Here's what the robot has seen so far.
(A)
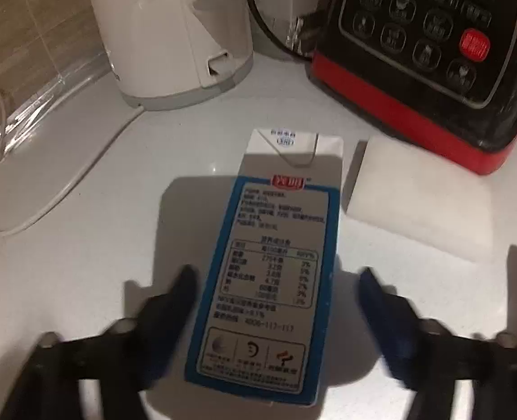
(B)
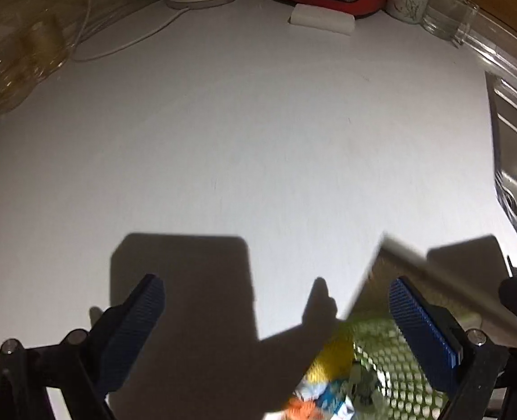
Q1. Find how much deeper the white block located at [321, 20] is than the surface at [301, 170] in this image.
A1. 122 mm

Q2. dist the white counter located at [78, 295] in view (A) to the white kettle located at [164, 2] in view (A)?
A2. 198 mm

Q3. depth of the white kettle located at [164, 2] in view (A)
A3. 140 mm

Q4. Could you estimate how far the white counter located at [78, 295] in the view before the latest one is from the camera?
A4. 140 mm

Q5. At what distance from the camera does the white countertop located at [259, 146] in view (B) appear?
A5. 229 mm

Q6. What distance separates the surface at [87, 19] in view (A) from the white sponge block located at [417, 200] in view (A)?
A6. 378 mm

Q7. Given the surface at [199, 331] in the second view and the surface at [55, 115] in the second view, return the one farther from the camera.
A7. The surface at [55, 115] in the second view

